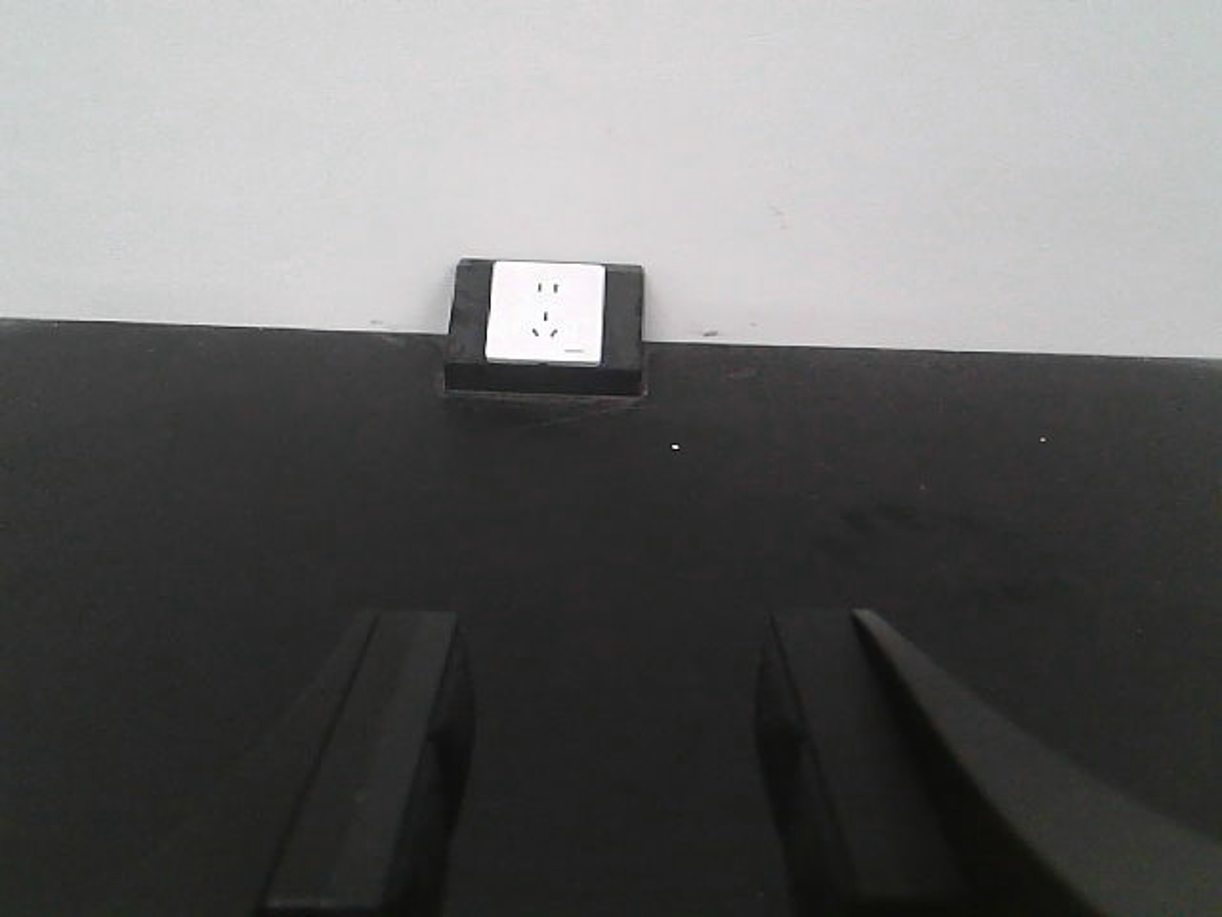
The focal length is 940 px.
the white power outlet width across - 8.4 centimetres
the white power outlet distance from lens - 70.4 centimetres
